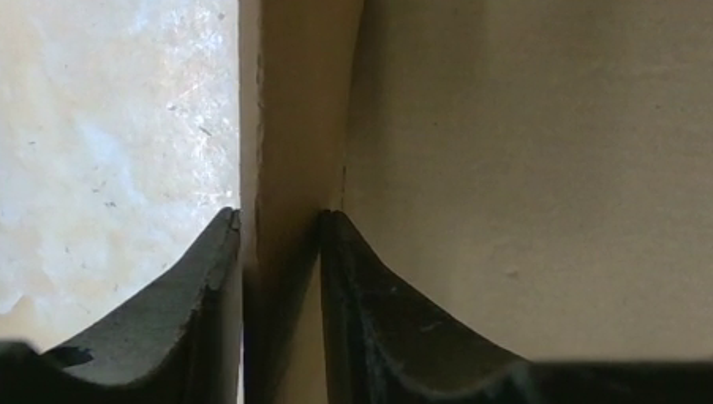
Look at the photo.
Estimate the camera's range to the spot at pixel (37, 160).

18.4 centimeters.

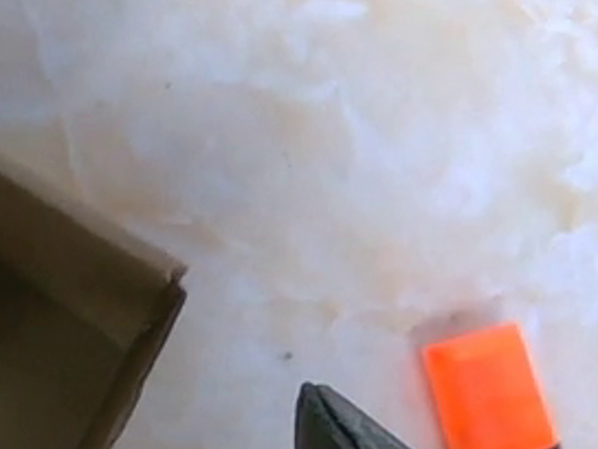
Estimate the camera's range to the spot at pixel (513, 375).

24.5 centimeters.

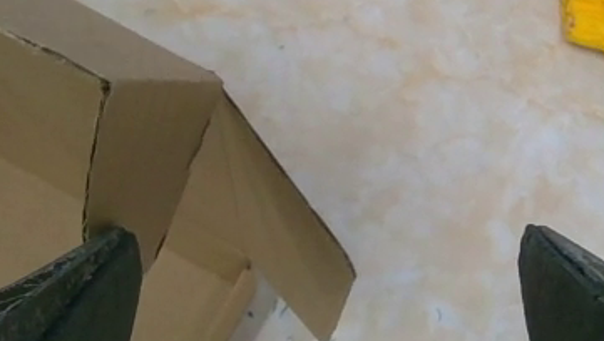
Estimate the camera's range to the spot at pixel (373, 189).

42.4 centimeters.

